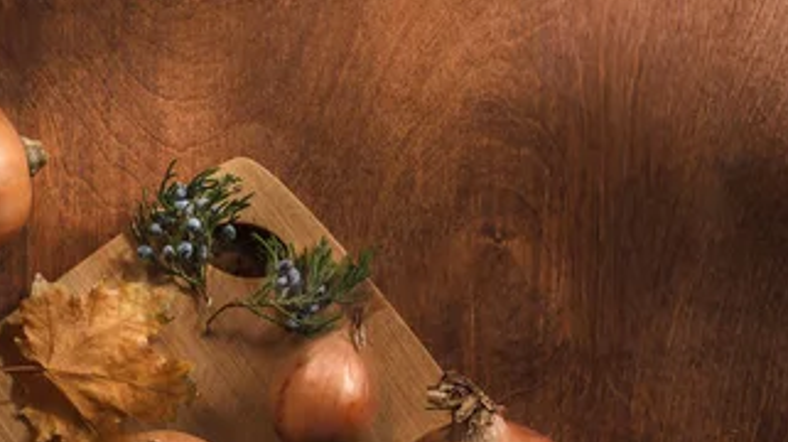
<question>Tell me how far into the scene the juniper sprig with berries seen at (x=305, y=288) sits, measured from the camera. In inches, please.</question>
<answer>Approximately 40.6 inches</answer>
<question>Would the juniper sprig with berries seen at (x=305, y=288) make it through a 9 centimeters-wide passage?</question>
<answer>Yes</answer>
